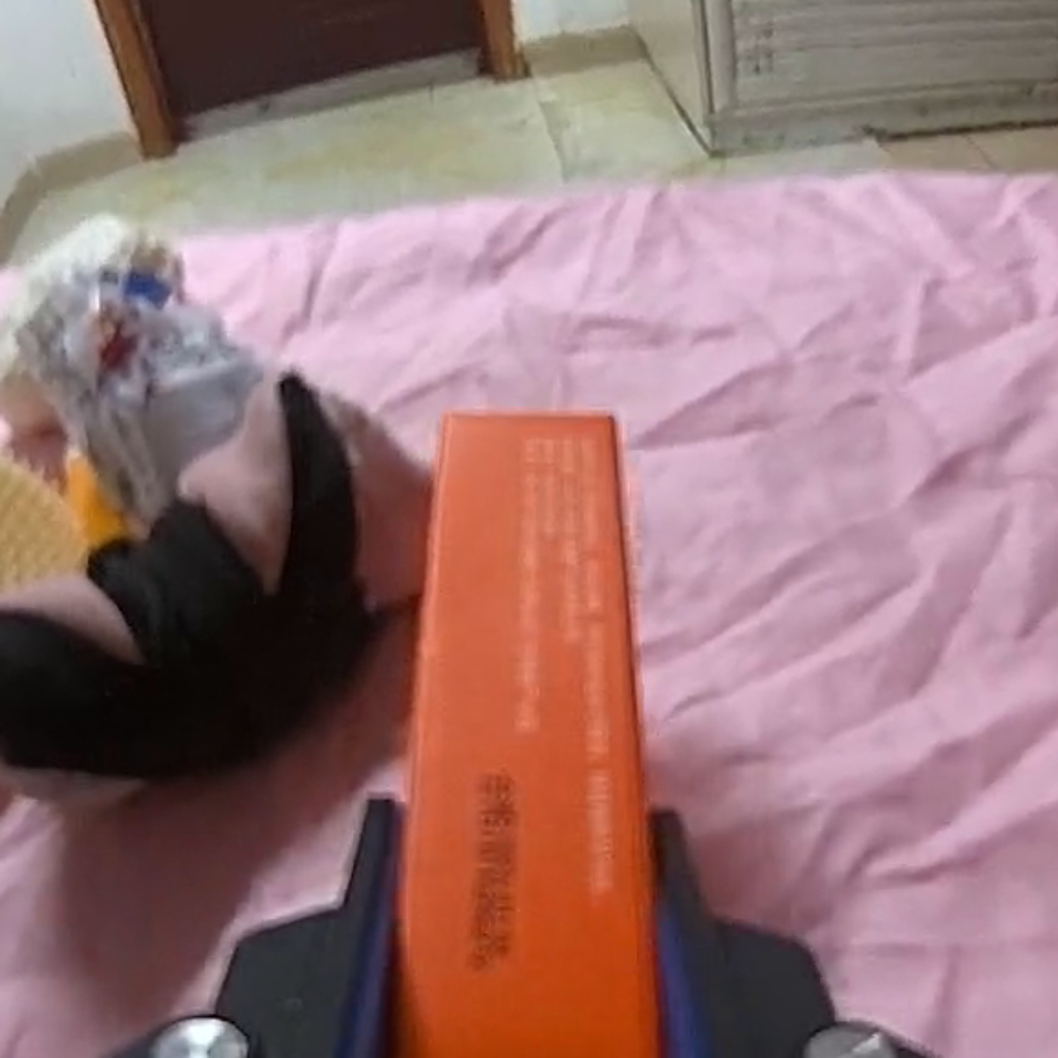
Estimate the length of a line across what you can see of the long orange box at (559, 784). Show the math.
Actual size ≈ 2.4 cm
Edges: (405, 784), (647, 784)
Size in the image = 647 - 405 = 242 px
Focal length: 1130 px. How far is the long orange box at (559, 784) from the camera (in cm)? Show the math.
Distance from the camera = focal length * actual size / size in the image = 1130 * 2.4 / 242 = 11.2 cm
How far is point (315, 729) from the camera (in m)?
0.183
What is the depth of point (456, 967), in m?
0.096
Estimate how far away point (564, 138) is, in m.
2.088
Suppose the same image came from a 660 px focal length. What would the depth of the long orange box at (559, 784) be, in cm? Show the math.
Distance from the camera = focal length * actual size / size in the image = 660 * 2.4 / 242 = 6.5 cm
